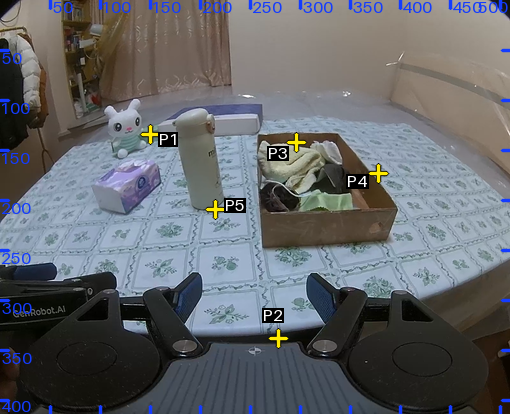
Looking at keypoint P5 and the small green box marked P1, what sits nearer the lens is keypoint P5.
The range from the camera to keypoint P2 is 26 cm.
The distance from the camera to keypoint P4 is 54 cm.
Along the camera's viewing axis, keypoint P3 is 59 cm out.
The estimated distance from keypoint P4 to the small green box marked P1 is 76 cm.
